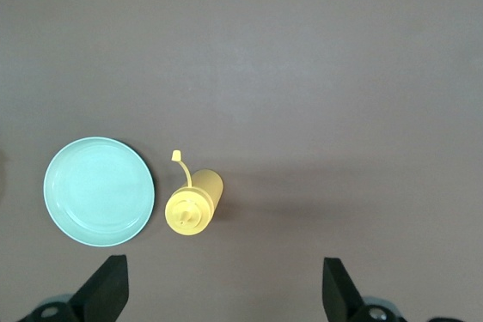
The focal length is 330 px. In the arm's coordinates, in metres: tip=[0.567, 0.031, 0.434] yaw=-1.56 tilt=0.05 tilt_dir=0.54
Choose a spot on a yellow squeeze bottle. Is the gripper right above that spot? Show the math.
Yellow squeeze bottle: pixel (192, 205)
Spot straight below the gripper: (248, 160)
Offset right in the picture ~ -0.070 m
Offset up in the picture ~ -0.038 m
Picture right, in the arm's axes = (cos(yaw), sin(yaw)) = (cos(-1.56), sin(-1.56)) = (0.011, -1.000)
Picture up, in the arm's axes = (-sin(yaw), cos(yaw)) = (1.000, 0.011)
Move = offset right * picture right + offset up * picture up = -0.070 * (0.011, -1.000) + (-0.038) * (1.000, 0.011) = (-0.039, 0.070) m
New position = tip + move = (0.567, 0.031) + (-0.039, 0.070) = (0.528, 0.101) m
Distance to move = sqrt((-0.039)**2 + 0.070**2) = 0.080 m
Lined up (within 0.02 m)? 0.080 >= 0.02, so no
